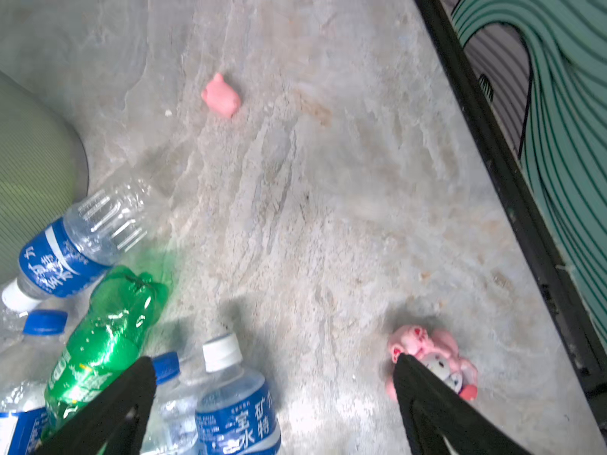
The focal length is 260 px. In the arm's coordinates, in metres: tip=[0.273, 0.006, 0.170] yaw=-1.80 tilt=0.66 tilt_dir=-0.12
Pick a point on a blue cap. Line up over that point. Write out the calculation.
Blue cap: pixel (44, 323)
Spot straight below the gripper: (284, 311)
Error right in the image ≈ -0.221 m
Error up in the image ≈ -0.008 m
Image right, in the arm's axes = (cos(yaw), sin(yaw)) = (cos(-1.80), sin(-1.80)) = (-0.227, -0.974)
Image up, in the arm's axes = (-sin(yaw), cos(yaw)) = (0.974, -0.227)
Move = error right × image right + error up × image up = -0.221 × (-0.227, -0.974) + (-0.008) × (0.974, -0.227) = (0.042, 0.217) m
Goal = tip + move = (0.273, 0.006) + (0.042, 0.217) = (0.315, 0.223) m
Length of the move = √(0.042² + 0.217²) = 0.221 m
Lined up already (within 0.02 m)? 0.221 ≥ 0.02, so no
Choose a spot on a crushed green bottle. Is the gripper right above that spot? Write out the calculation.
Crushed green bottle: pixel (128, 300)
Spot straight below the gripper: (284, 311)
Error right in the image ≈ -0.133 m
Error up in the image ≈ 0.012 m
Image right, in the arm's axes = (cos(yaw), sin(yaw)) = (cos(-1.80), sin(-1.80)) = (-0.227, -0.974)
Image up, in the arm's axes = (-sin(yaw), cos(yaw)) = (0.974, -0.227)
Move = error right × image right + error up × image up = -0.133 × (-0.227, -0.974) + 0.012 × (0.974, -0.227) = (0.042, 0.127) m
Goal = tip + move = (0.273, 0.006) + (0.042, 0.127) = (0.315, 0.133) m
Length of the move = √(0.042² + 0.127²) = 0.134 m
Lined up (within 0.02 m)? 0.134 ≥ 0.02, so no
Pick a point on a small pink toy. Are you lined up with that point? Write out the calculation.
Small pink toy: pixel (219, 95)
Spot straight below the gripper: (284, 311)
Error right in the image ≈ -0.067 m
Error up in the image ≈ 0.209 m
Image right, in the arm's axes = (cos(yaw), sin(yaw)) = (cos(-1.80), sin(-1.80)) = (-0.227, -0.974)
Image up, in the arm's axes = (-sin(yaw), cos(yaw)) = (0.974, -0.227)
Move = error right × image right + error up × image up = -0.067 × (-0.227, -0.974) + 0.209 × (0.974, -0.227) = (0.219, 0.018) m
Goal = tip + move = (0.273, 0.006) + (0.219, 0.018) = (0.492, 0.024) m
Length of the move = √(0.219² + 0.018²) = 0.220 m
Lined up (within 0.02 m)? 0.220 ≥ 0.02, so no
